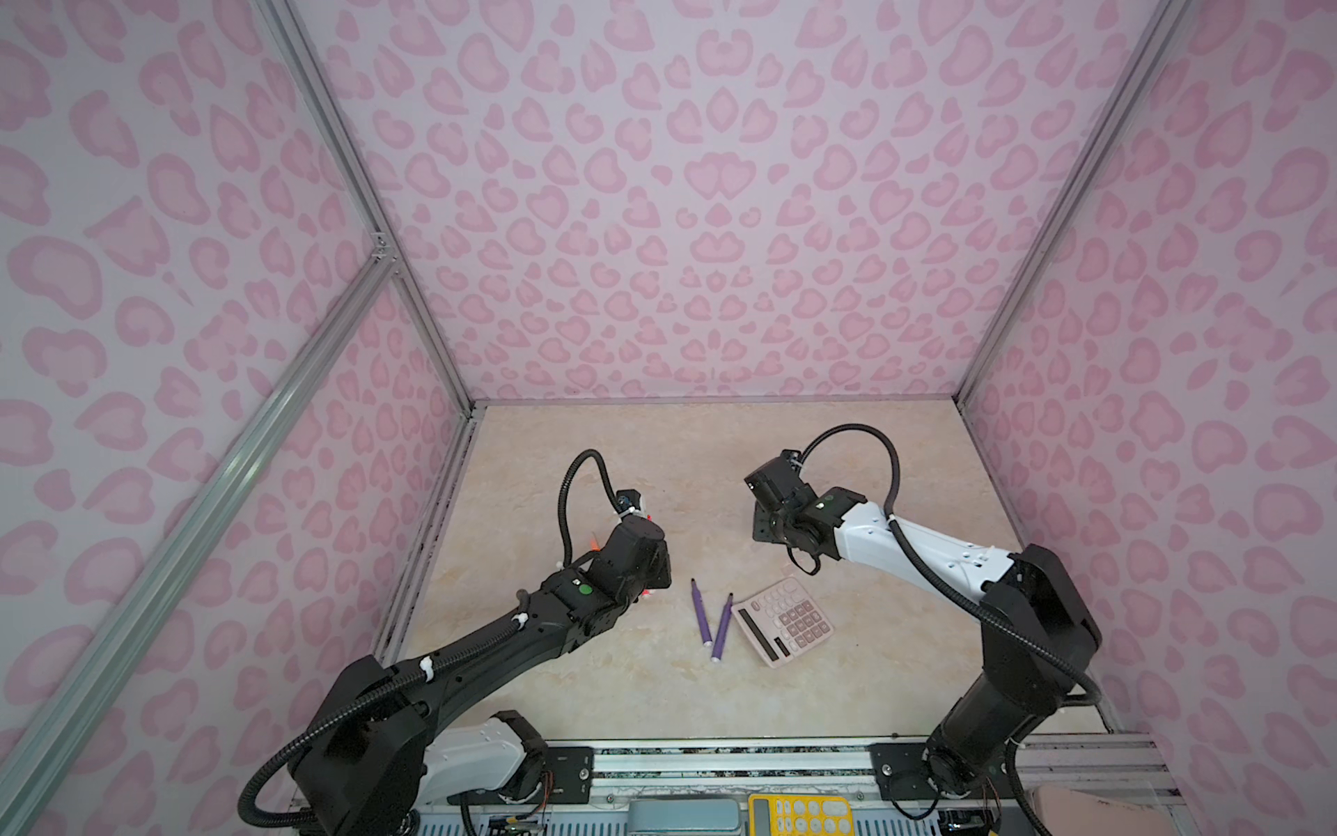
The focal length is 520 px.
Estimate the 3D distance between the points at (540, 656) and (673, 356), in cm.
76.2
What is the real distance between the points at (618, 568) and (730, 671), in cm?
34.5
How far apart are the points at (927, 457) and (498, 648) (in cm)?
95.7
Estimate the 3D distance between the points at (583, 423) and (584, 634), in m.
0.676
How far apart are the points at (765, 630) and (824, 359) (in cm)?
62.6
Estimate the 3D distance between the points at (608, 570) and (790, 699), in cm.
40.4
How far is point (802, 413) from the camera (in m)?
1.210
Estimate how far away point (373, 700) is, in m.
0.410
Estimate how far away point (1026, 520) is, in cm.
106.6
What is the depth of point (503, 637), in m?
0.513
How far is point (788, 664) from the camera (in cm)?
83.2
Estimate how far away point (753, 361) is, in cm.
118.3
